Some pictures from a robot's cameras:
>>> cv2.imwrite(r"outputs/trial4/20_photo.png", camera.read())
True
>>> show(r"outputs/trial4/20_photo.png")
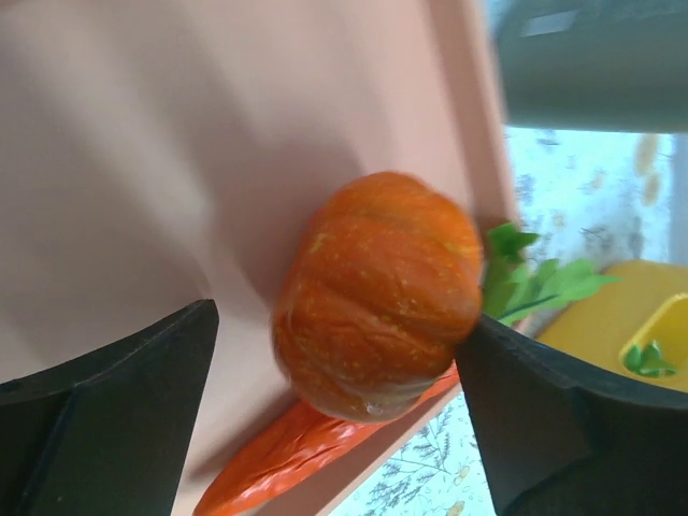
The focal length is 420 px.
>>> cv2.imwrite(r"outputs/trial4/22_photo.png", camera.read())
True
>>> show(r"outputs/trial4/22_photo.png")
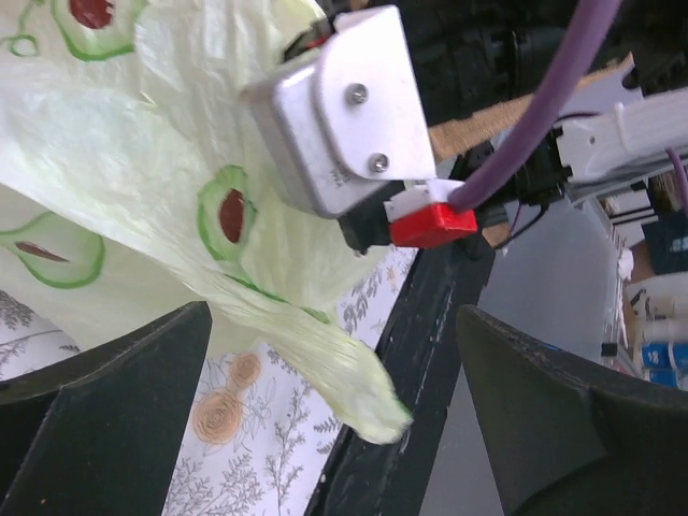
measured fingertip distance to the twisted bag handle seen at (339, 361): 4.3 cm
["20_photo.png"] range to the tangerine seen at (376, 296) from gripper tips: 4.2 cm
